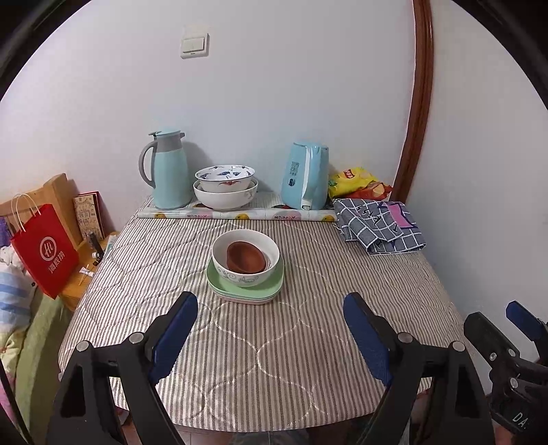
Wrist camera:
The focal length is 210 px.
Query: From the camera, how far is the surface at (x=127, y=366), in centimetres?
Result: 5.4 centimetres.
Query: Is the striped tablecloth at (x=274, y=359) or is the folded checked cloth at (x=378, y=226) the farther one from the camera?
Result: The folded checked cloth.
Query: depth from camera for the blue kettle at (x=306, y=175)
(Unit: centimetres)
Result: 56.4 centimetres.
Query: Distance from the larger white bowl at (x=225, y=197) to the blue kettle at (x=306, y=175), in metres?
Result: 0.229 metres.
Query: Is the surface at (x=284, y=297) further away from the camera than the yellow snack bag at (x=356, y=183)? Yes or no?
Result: No.
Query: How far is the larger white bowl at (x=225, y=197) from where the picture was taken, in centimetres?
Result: 54.4 centimetres.
